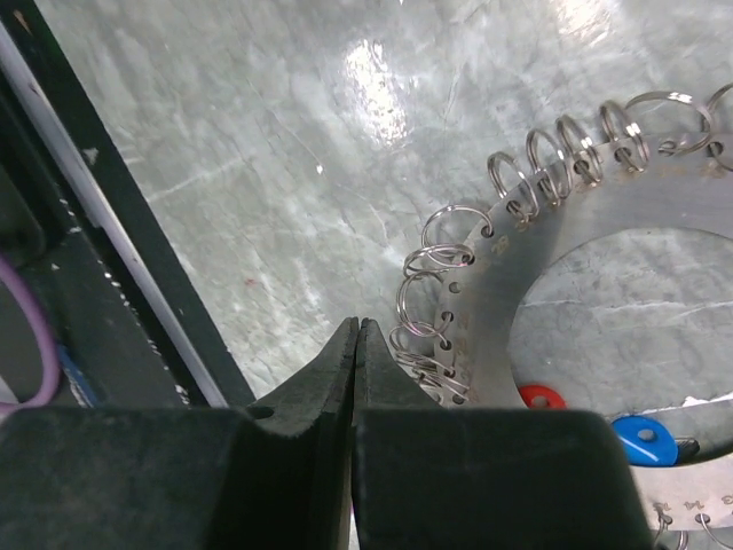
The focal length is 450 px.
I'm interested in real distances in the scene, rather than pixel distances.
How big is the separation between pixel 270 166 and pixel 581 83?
10.7 centimetres

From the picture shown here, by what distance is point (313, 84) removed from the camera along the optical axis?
0.503 ft

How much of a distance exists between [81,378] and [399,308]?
18.7cm

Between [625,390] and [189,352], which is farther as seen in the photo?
[189,352]

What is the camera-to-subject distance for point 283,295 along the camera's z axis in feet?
0.614

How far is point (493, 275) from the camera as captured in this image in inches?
6.15

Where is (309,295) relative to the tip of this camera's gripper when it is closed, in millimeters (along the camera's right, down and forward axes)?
(-21, -9, 34)

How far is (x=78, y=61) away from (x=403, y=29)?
13.3 cm

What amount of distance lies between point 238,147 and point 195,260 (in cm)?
5.6

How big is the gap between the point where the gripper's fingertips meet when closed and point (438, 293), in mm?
35

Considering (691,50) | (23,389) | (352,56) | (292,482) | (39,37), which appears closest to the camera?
(292,482)

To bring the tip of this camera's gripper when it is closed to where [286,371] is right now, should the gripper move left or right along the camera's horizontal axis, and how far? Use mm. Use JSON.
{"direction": "left", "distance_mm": 34}

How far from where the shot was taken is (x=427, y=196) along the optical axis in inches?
6.11

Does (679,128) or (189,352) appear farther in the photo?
(189,352)

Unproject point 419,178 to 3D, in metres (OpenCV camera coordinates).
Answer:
(0.015, -0.032, 0.154)

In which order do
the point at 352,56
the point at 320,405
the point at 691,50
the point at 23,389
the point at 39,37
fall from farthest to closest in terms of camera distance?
the point at 23,389 → the point at 39,37 → the point at 352,56 → the point at 691,50 → the point at 320,405

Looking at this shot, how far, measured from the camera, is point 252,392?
21.5 centimetres

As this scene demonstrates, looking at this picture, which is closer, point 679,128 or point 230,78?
point 679,128

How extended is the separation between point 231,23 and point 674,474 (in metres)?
0.222

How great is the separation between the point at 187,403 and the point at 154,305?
0.052m

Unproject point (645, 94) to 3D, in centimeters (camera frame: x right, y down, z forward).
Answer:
(7.7, -5.0, 12.6)

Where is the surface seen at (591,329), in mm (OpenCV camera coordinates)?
(74, 20, 154)

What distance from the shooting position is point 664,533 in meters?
0.172

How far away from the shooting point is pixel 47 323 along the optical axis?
9.08 inches

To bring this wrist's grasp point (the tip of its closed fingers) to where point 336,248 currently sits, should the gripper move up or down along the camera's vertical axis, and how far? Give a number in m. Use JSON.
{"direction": "up", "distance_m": 0.028}

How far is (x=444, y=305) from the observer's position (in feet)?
0.541

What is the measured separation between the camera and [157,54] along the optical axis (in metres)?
0.167
